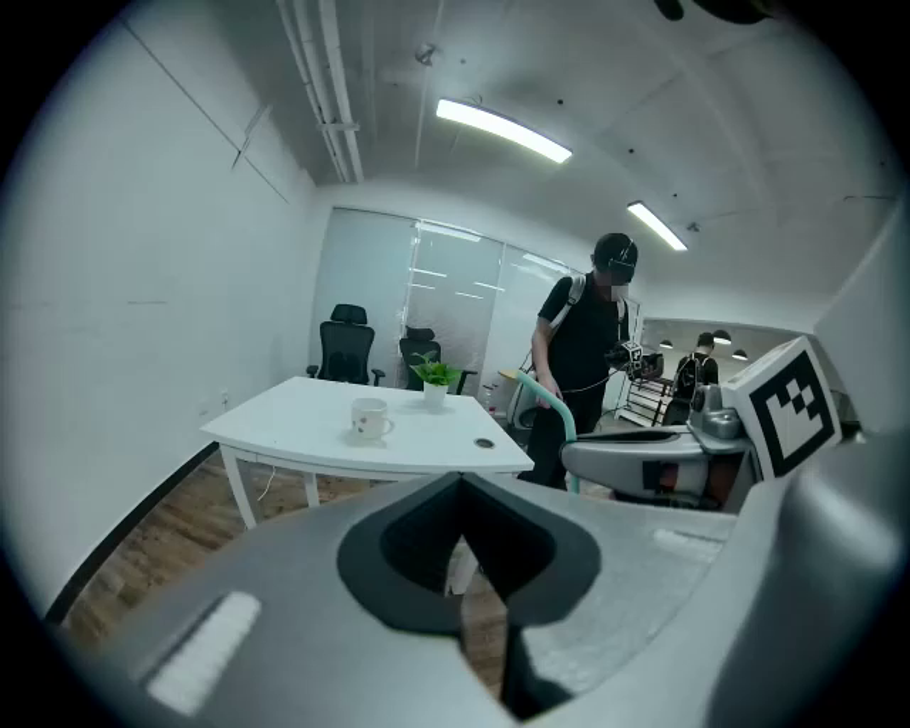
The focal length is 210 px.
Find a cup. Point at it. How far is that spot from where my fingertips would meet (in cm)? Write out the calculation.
Where the fingertips would meet: pixel (472, 464), depth ~ 11.0 cm
Cup: pixel (371, 418), depth ~ 51.3 cm
Forward = object depth - fingertip depth = 51.3 - 11.0 = 40.3 cm
Right of the fingertips ~ -22.4 cm
Down from the fingertips ~ 8.0 cm
Straight-line distance = sqrt(forward**2 + right**2 + down**2) = sqrt(40.3**2 + (-22.4)**2 + 8.0**2) = 46.8 cm
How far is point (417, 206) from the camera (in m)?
2.190
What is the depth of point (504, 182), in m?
2.271
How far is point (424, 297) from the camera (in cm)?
242.8
